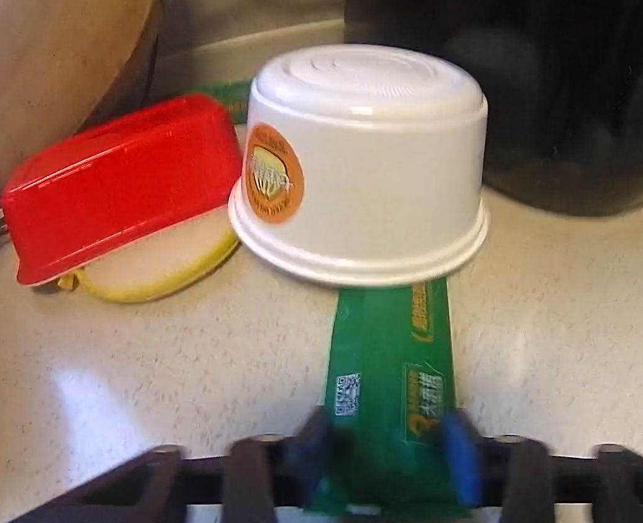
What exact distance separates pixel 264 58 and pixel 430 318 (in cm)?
40.2

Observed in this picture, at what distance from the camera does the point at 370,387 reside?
0.529ft

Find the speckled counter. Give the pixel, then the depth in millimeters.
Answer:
(631, 355), 201 millimeters

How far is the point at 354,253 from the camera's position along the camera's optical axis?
23.9 centimetres

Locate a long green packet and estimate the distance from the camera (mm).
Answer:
[388, 360], 171 mm

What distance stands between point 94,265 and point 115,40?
0.598 feet

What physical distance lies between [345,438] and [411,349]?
5.2 centimetres

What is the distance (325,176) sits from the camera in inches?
8.72

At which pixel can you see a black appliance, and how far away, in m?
[538, 74], 0.249 m

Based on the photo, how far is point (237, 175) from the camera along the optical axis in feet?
0.941

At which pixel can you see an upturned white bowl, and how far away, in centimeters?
(364, 168), 21.8 centimeters

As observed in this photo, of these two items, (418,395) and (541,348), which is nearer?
(418,395)

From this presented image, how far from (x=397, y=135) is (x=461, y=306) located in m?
0.096

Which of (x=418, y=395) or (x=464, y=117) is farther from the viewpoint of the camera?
(x=464, y=117)

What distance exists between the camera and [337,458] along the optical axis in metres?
0.141

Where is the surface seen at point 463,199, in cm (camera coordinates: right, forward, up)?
(7.4, 23.7, 3.4)

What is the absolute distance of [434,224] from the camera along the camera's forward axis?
235mm

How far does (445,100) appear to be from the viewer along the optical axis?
209 millimetres

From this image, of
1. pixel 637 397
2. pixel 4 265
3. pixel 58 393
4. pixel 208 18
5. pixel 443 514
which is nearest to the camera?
pixel 443 514

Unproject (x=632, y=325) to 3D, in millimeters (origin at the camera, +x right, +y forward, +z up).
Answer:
(171, 216, -33)

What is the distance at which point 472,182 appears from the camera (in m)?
0.237
